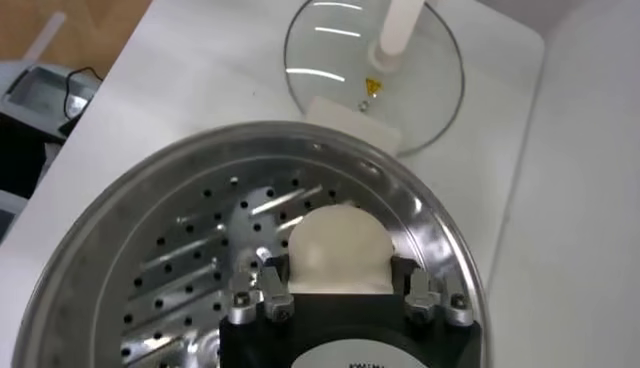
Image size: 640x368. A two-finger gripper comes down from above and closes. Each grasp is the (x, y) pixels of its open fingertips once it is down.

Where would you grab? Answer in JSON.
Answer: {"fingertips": [[358, 85], [385, 95]]}

